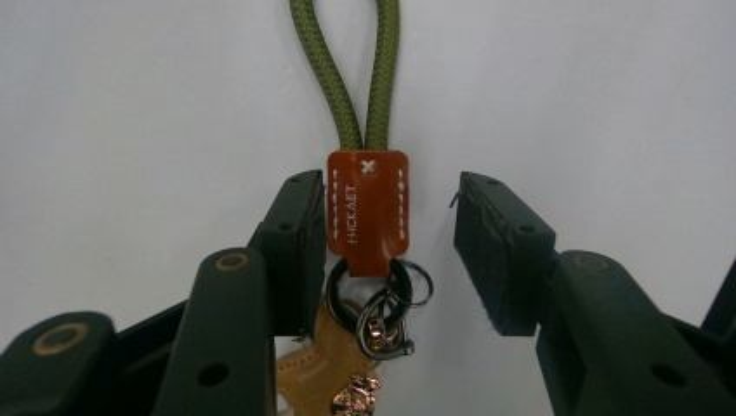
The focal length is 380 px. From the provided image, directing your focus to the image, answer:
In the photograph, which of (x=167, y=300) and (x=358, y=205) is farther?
(x=167, y=300)

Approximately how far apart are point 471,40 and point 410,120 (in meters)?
0.033

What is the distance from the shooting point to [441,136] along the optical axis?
0.128 m

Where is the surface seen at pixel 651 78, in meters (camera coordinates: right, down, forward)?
(0.099, -0.045, 0.130)

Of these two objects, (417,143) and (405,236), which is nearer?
(405,236)

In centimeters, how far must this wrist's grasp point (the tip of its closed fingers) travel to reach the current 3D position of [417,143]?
2.9

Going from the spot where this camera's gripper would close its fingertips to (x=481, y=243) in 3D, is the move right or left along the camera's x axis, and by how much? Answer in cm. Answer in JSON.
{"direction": "right", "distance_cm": 2.2}

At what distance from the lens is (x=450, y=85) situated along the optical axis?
12.5 centimetres

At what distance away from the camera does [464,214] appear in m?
0.101

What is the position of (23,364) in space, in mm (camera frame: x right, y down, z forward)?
(-47, 22, 51)

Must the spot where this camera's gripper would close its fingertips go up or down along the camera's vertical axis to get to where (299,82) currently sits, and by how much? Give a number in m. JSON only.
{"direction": "up", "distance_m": 0.036}

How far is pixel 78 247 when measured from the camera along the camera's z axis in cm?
12.3

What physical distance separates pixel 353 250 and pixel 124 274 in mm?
82

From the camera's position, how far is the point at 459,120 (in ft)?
0.418

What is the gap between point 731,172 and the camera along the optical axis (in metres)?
0.138

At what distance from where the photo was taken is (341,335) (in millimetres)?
127

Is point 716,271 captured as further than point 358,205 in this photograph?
Yes

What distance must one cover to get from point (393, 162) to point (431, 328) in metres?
0.069

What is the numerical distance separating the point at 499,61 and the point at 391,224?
69mm

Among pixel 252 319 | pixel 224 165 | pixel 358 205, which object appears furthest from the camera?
pixel 224 165

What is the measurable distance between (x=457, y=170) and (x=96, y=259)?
0.410 ft

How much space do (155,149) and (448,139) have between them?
0.316 feet

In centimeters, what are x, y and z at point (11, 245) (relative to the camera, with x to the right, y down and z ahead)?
(-11.6, 1.2, 12.1)

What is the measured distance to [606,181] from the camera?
0.442 feet

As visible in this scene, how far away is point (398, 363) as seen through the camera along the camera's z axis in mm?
139

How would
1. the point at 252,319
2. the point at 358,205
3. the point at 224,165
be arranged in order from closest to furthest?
1. the point at 252,319
2. the point at 358,205
3. the point at 224,165

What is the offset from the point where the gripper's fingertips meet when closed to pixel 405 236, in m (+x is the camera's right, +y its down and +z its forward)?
(0.006, 0.013, -0.002)
